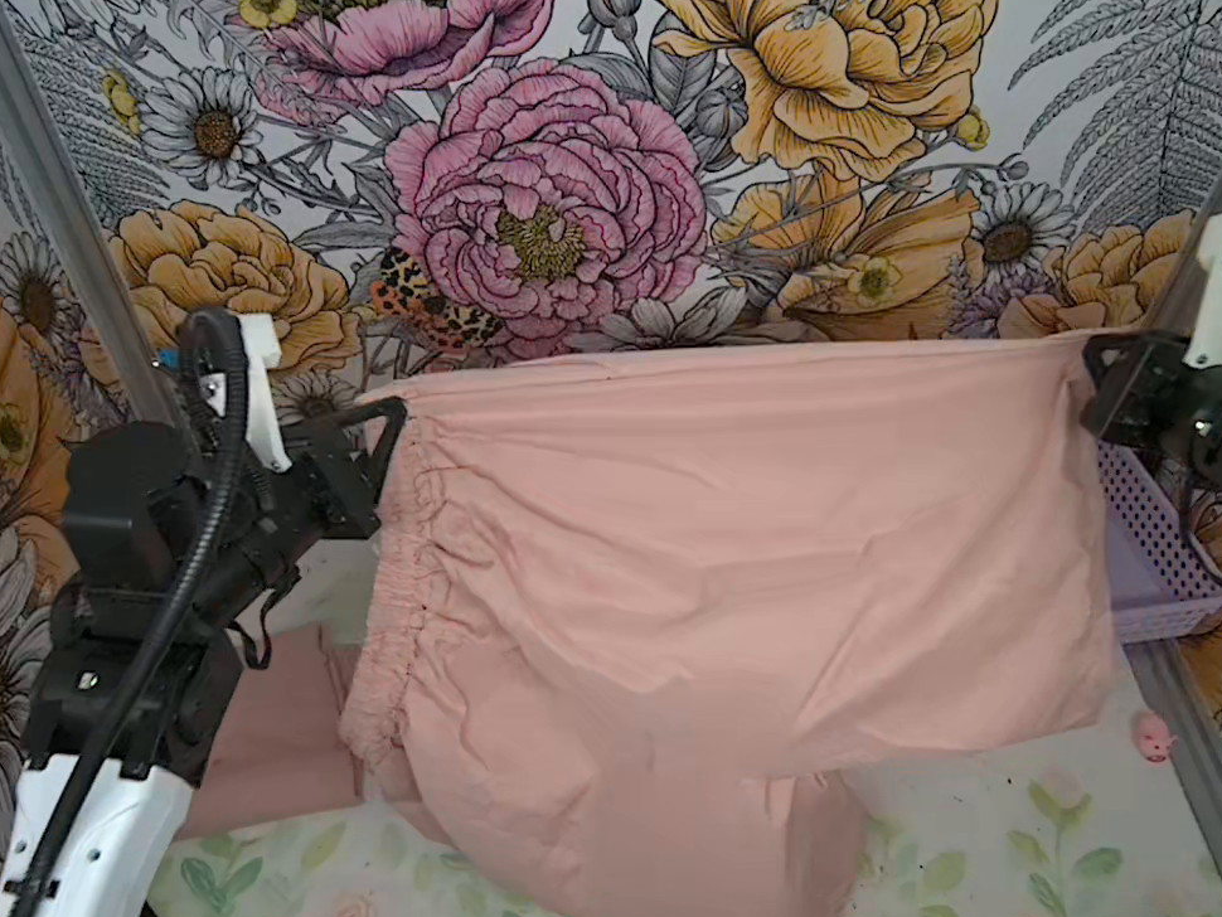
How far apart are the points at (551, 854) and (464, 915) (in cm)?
21.8
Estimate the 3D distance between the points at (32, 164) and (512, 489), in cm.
65.5
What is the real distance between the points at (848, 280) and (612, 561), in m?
0.602
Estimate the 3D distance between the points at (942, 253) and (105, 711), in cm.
93.4
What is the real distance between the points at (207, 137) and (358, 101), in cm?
16.0
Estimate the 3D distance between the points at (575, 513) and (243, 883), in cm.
52.3
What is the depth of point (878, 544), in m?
0.638
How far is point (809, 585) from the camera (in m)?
0.628
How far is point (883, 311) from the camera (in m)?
1.111
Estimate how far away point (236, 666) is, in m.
0.507
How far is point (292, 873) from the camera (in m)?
0.896
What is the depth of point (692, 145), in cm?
96.5
